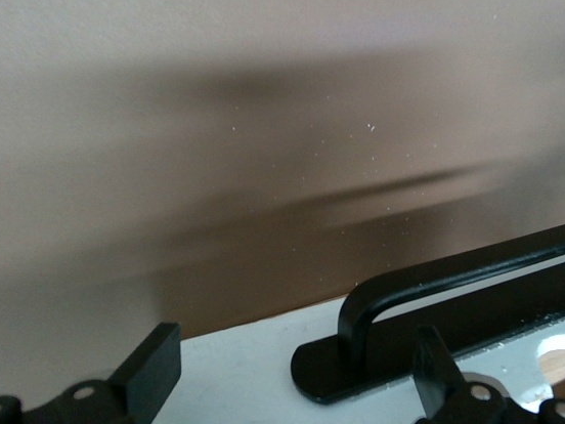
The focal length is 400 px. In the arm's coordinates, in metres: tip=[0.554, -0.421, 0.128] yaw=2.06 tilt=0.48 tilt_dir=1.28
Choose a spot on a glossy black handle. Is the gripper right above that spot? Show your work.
Glossy black handle: pixel (385, 291)
Spot straight below the gripper: (240, 198)
Offset right in the image: about 0.039 m
Offset up in the image: about 0.011 m, after correcting for the viewing angle (in raw pixels, the point is below the landing spot)
Image right, in the arm's axes = (cos(yaw), sin(yaw)) = (cos(2.06), sin(2.06)) = (-0.470, 0.883)
Image up, in the arm's axes = (-sin(yaw), cos(yaw)) = (-0.883, -0.470)
Move = offset right * image right + offset up * image up = 0.039 * (-0.470, 0.883) + 0.011 * (-0.883, -0.470) = (-0.028, 0.029) m
Target = tip + move = (0.554, -0.421) + (-0.028, 0.029) = (0.526, -0.392) m
Length of the move = sqrt((-0.028)^2 + 0.029^2) = 0.040 m
Lined up (within 0.02 m)? 0.040 >= 0.02, so no
